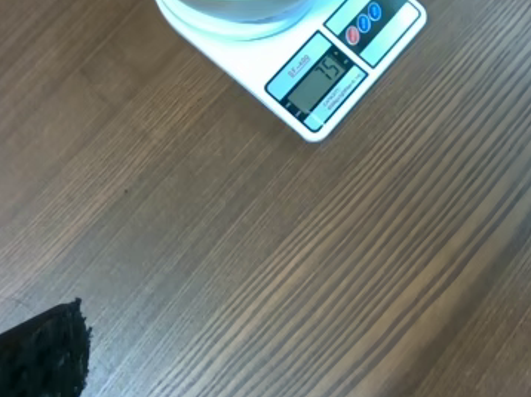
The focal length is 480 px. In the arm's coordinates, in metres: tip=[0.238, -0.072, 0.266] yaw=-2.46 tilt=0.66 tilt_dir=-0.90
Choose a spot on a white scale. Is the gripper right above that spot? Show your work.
White scale: at (309, 58)
Where the gripper would land: (314, 281)
Error right in the picture ~ -0.007 m
Error up in the picture ~ 0.173 m
Picture right, in the arm's axes = (cos(yaw), sin(yaw)) = (cos(-2.46), sin(-2.46)) = (-0.777, -0.630)
Picture up, in the arm's axes = (-sin(yaw), cos(yaw)) = (0.630, -0.777)
Move = error right * picture right + error up * picture up = -0.007 * (-0.777, -0.630) + 0.173 * (0.630, -0.777) = (0.114, -0.130) m
New position = tip + move = (0.238, -0.072) + (0.114, -0.130) = (0.352, -0.202) m
Distance to move = sqrt(0.114**2 + (-0.130)**2) = 0.173 m
Lined up (within 0.02 m)? 0.173 >= 0.02, so no
